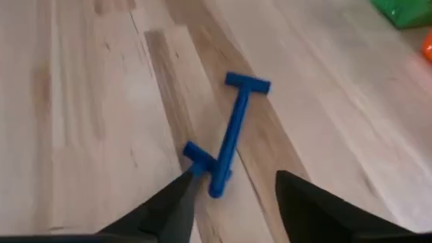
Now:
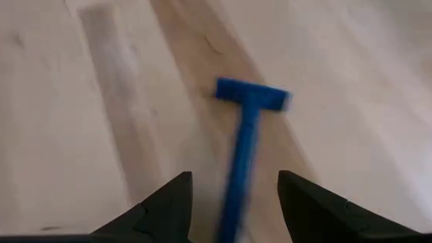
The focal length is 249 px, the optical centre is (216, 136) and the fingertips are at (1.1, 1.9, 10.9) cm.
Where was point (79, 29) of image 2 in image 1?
[144, 42]
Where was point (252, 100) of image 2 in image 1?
[246, 85]
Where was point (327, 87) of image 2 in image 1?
[295, 81]
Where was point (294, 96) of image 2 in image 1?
[272, 84]
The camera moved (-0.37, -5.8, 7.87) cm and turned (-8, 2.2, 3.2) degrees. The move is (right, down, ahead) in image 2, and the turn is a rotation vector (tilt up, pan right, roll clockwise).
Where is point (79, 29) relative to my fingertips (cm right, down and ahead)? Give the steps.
Match in image 1: (144, 42)
Lens distortion: small
With the camera's turn undone = (144, 42) rotated by (8, -2.2, -3.2) degrees = (122, 3)
Shift in x = 122 - 79 = 43 px
Pixels from centre = 122 - 216 = -94 px
Depth = (focal length · move right - pixels from centre · move ahead) / shift = (249 · (-0.37) - (-94) · 7.87) / 43 = (-92.13 - (-739.78)) / 43 = 647.65 / 43 = 15.1 cm
Right of the camera = (x - centre x) · depth / focal length = (79 - 216) · 15.1 / 249 = -8.3 cm
Down from the camera = (y - centre y) · depth / focal length = (29 - 136) · 15.1 / 249 = -6.5 cm
Offset = (right, down, depth) - fingertips = (-8.3, -6.5, 15.1) - (1.1, 1.9, 10.9) = (-9.4, -8.4, 4.2) cm
If I closed now, would that point be between the fingertips? no
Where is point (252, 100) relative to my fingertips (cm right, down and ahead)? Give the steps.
Match in image 1: (246, 85)
Lens distortion: small
With the camera's turn undone = (246, 85) rotated by (8, -2.2, -3.2) degrees = (233, 46)
Shift in y = 46 - 100 = -54 px
Pixels from centre = 46 - 136 = -90 px
Depth = (focal length · move down - pixels from centre · move ahead) / shift = (249 · (-5.8) - (-90) · 7.87) / (-54) = (-1444.2 - (-708.3)) / (-54) = -735.9 / (-54) = 13.6 cm
Right of the camera = (x - centre x) · depth / focal length = (252 - 216) · 13.6 / 249 = 2.0 cm
Down from the camera = (y - centre y) · depth / focal length = (100 - 136) · 13.6 / 249 = -2.0 cm
Offset = (right, down, depth) - fingertips = (2.0, -2.0, 13.6) - (1.1, 1.9, 10.9) = (0.9, -3.9, 2.7) cm
If I closed now, would that point be between the fingertips? no
